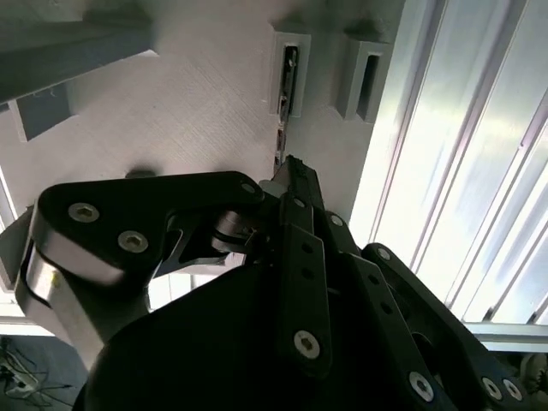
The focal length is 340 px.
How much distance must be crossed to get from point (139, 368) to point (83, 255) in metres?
0.028

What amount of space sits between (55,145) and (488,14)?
9.22 inches

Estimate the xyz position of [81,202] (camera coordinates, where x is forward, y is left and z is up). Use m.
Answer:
(0.080, 0.045, 0.000)

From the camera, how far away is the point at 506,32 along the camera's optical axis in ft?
0.556

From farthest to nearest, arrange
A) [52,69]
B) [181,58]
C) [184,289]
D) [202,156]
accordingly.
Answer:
[184,289], [202,156], [181,58], [52,69]

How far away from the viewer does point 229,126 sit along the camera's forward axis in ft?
0.598

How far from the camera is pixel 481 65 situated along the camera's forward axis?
17.7 cm

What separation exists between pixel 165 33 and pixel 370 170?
0.133 m

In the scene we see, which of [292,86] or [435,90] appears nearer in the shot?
[292,86]

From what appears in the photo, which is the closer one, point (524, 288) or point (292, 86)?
point (292, 86)

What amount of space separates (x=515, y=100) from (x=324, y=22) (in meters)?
0.118

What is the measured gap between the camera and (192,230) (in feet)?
0.338

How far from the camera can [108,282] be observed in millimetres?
72

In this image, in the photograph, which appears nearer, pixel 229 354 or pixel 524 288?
pixel 229 354

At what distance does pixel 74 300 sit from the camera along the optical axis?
2.83 inches

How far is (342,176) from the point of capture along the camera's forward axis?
0.202 meters

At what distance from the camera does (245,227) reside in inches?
4.48

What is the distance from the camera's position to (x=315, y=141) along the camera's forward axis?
0.621ft

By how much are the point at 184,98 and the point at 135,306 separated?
0.125m

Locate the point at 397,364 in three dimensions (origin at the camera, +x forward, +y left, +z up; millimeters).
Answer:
(69, -26, -33)

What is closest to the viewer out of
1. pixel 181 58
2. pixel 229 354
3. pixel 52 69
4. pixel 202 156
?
pixel 229 354

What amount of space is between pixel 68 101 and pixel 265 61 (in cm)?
10.2

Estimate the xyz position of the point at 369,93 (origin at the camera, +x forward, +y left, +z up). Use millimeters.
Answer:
(154, -44, 50)
